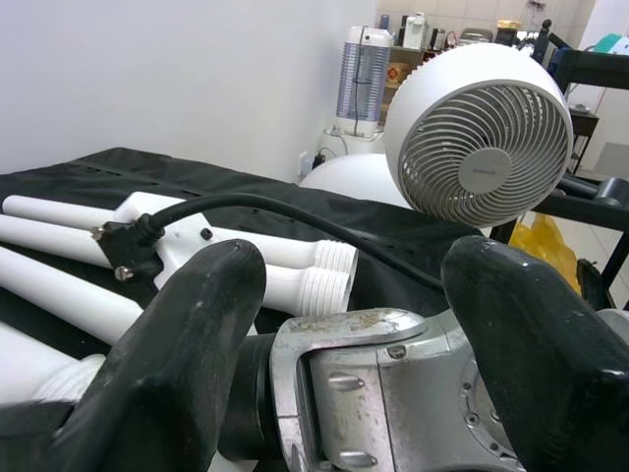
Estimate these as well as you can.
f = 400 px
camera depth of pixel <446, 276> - 9.9 centimetres
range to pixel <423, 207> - 59.3 centimetres
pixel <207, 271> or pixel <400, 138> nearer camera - pixel <207, 271>
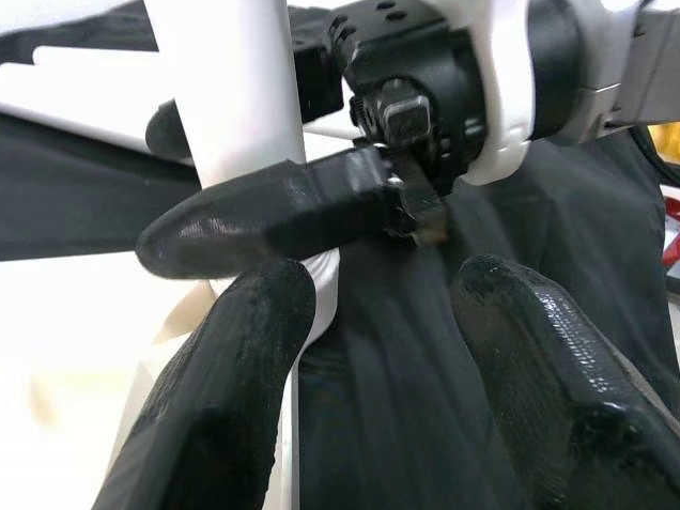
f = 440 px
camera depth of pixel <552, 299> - 7.1 centimetres
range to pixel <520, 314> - 7.1 centimetres
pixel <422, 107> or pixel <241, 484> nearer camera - pixel <241, 484>
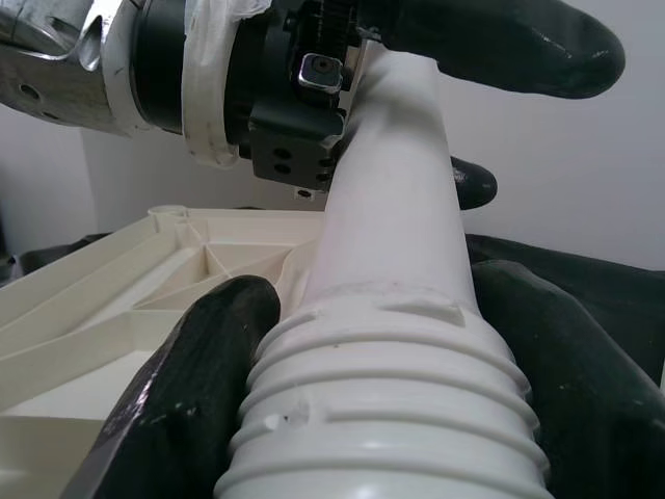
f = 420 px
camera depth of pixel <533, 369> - 6.4 centimetres
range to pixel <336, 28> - 11.2 centimetres
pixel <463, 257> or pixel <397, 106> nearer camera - pixel <463, 257>
